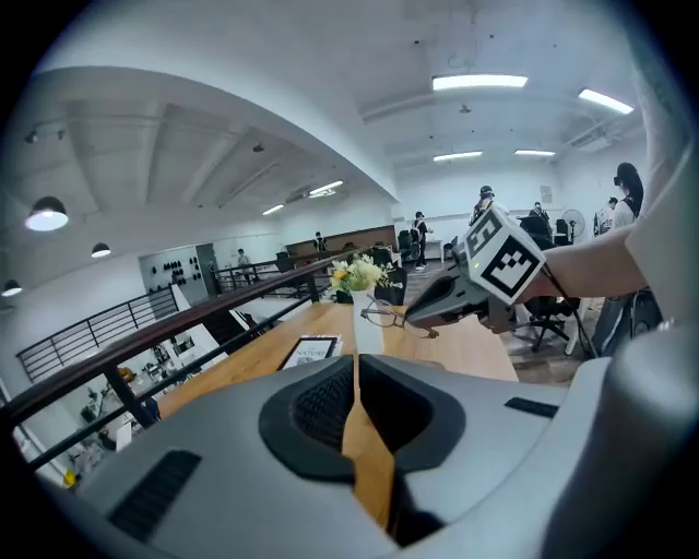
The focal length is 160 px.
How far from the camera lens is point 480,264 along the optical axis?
139 mm

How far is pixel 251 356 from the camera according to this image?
1.888ft

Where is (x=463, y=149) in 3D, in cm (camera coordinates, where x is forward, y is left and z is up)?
(337.9, -314.3, 358.5)

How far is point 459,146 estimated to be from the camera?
10.945 ft

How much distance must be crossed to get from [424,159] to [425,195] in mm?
1131

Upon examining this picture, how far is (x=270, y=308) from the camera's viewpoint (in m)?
3.90

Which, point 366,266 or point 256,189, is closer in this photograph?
point 366,266

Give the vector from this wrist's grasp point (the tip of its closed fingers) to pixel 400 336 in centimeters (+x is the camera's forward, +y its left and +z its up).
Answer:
(50.1, -18.5, -18.3)

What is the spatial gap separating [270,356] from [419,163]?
19.540 ft

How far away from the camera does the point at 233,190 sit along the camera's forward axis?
14.124ft

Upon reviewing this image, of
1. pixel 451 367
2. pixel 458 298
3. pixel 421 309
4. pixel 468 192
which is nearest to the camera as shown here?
pixel 458 298

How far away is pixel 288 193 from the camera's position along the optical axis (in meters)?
5.57

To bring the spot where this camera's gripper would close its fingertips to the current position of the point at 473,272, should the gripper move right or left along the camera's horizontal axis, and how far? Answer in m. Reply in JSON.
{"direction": "right", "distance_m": 0.114}

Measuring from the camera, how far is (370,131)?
2922mm

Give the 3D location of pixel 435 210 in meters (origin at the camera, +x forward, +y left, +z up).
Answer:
(4.778, -2.711, 2.158)

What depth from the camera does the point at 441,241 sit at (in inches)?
194.26

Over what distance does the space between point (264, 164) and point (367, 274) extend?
4655mm

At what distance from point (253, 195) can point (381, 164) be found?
4.50m

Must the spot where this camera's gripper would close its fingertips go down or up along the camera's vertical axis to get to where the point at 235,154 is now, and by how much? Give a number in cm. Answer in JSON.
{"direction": "up", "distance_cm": 275.3}

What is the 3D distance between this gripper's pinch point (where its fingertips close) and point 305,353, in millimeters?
475

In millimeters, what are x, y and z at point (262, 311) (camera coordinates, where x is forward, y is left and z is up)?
(4096, 2391, -945)

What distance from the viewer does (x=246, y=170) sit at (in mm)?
3482

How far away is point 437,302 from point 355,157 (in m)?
2.60

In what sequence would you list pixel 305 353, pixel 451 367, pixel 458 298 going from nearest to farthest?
pixel 458 298 < pixel 451 367 < pixel 305 353

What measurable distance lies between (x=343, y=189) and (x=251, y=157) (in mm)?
3223

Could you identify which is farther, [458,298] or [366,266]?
[366,266]

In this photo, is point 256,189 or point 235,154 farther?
point 256,189
